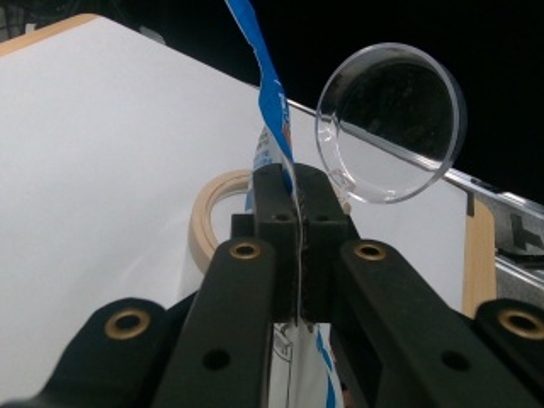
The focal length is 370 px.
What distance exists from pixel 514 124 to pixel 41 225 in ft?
3.656

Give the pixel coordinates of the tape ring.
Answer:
(201, 223)

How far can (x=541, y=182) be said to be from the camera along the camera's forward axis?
1153mm

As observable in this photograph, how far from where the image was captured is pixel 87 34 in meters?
0.433

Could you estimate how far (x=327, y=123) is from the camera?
213 mm

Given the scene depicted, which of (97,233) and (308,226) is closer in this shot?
(308,226)

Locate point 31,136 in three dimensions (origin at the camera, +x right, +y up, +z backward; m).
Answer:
(-0.209, 0.058, -0.312)

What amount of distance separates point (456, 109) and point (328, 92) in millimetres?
69

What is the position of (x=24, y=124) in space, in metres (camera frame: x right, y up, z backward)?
(-0.220, 0.070, -0.319)

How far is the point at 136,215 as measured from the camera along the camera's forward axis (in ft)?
0.952

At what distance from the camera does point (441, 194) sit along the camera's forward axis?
413 millimetres

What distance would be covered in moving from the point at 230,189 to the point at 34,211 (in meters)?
0.165

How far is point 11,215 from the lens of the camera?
0.857ft

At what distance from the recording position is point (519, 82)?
893 mm

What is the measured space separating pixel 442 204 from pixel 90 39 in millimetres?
445

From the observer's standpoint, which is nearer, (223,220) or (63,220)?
(223,220)

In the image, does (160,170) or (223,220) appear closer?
(223,220)

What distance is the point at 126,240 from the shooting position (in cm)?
27.3
